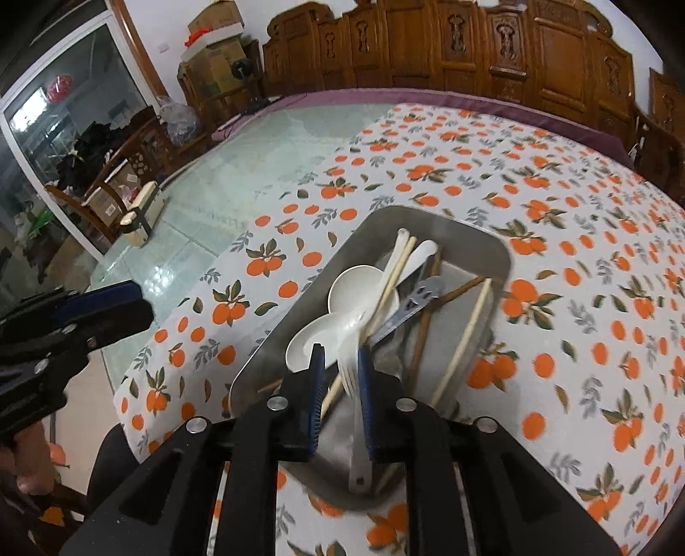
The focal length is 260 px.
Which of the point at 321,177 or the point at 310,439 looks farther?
the point at 321,177

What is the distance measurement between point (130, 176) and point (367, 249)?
60.74 inches

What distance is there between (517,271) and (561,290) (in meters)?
0.050

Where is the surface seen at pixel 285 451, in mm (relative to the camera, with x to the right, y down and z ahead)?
(-16, 46, 64)

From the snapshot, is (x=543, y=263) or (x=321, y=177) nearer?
(x=543, y=263)

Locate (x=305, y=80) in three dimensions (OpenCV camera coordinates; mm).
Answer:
(-215, -1271, 1225)

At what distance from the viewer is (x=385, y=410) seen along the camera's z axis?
0.076 m

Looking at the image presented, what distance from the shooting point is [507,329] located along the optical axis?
0.596 feet

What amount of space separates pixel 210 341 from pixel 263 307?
0.070 metres

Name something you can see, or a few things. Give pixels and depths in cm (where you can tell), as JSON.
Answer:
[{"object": "white plastic fork", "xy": [349, 367], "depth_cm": 17.3}, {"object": "metal tray", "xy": [471, 231], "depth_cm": 18.3}, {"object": "metal utensil", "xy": [410, 308], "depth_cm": 18.4}, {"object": "orange-print tablecloth", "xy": [577, 256]}]

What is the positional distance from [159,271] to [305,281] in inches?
11.50

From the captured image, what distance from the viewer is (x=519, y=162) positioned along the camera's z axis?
29.7 centimetres

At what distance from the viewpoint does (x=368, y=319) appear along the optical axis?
195 mm

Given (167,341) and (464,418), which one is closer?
(464,418)

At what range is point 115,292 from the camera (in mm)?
115

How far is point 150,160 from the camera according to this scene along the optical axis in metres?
0.823

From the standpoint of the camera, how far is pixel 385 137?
407 millimetres

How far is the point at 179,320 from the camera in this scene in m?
0.278
